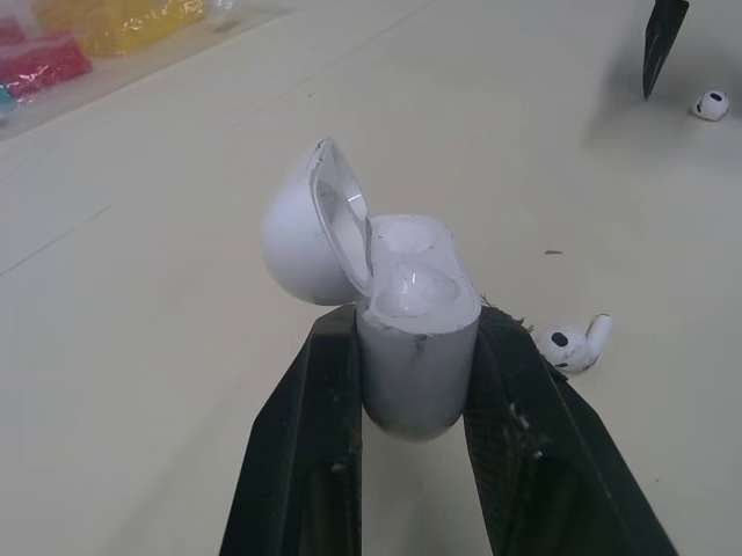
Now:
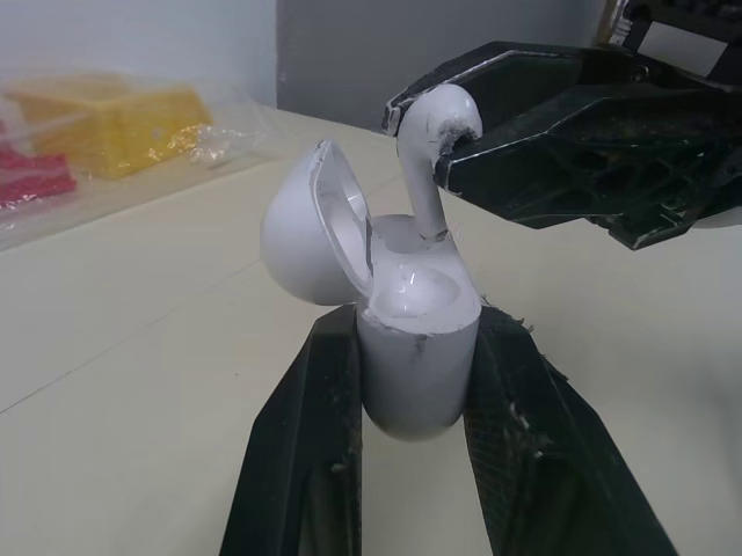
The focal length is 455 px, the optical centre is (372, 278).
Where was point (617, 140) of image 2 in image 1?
moved
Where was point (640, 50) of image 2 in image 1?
out of view
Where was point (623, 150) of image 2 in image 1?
moved
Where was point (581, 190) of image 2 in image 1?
moved
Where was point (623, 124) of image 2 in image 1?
moved
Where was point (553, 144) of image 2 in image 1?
moved
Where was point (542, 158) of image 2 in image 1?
moved
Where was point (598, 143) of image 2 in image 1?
moved
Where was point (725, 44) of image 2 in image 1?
out of view
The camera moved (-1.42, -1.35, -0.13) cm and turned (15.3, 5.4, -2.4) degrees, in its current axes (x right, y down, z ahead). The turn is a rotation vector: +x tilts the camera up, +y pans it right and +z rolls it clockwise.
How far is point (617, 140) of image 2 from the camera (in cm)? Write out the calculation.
Match in image 1: it moved, so can't triangulate
Estimated depth ≈ 8.0 cm
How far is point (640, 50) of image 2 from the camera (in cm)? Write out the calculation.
Match in image 1: out of view, so can't triangulate
Estimated depth ≈ 11.2 cm
